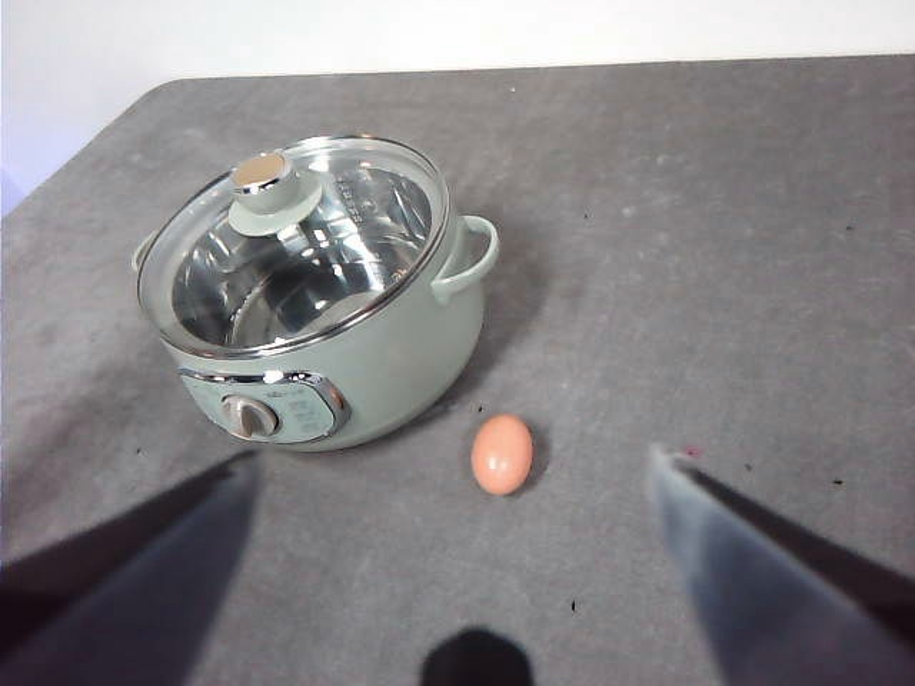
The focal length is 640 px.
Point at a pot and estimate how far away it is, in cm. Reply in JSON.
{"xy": [309, 293], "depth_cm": 57.9}
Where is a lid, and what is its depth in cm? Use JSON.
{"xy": [265, 279], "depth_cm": 55.8}
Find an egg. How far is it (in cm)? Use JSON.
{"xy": [503, 443], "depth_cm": 43.9}
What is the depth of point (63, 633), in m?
0.072
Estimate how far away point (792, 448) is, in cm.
43.1
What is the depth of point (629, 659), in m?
0.372
